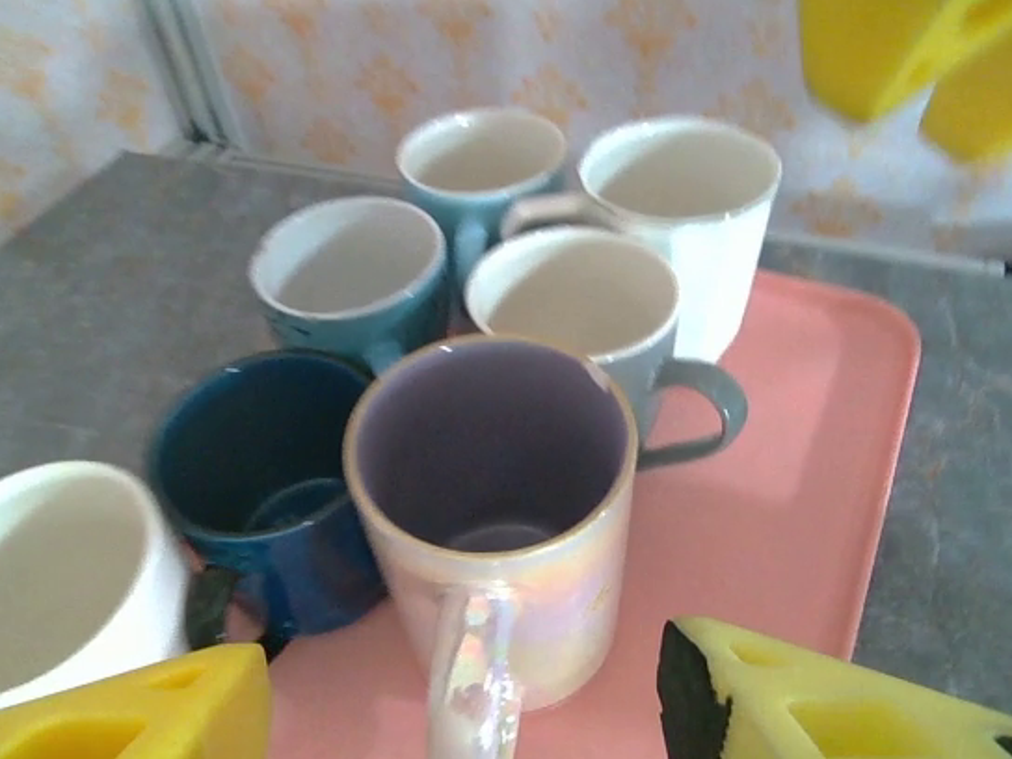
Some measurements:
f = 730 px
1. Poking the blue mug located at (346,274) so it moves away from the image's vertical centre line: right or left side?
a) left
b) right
b) right
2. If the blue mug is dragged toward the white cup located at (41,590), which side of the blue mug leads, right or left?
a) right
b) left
b) left
